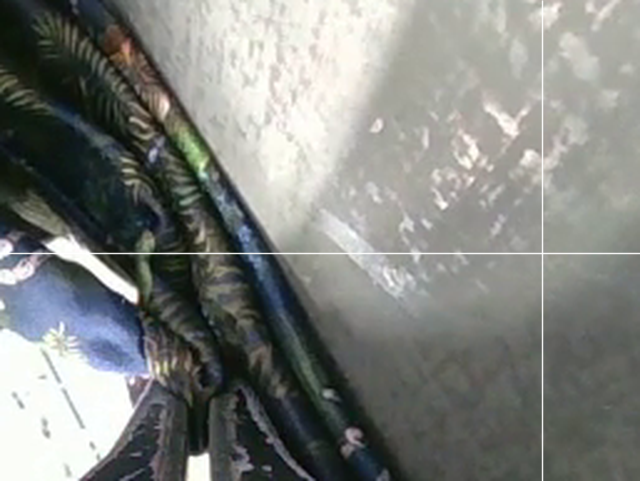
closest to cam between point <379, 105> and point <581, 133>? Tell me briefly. Point <581, 133> is nearer.
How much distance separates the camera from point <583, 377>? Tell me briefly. Point <583, 377> sits about 8.1 centimeters away.
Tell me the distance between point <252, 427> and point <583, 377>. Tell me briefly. The distance is about 4.8 centimeters.
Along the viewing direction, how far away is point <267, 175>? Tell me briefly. Somewhere near 11.9 centimeters.
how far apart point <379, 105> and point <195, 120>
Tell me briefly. roughly 4.7 centimeters
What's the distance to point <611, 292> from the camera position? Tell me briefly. 7.4 centimeters.
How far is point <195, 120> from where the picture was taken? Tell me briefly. About 13.2 centimeters.
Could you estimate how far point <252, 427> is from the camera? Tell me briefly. Somewhere near 11.8 centimeters.
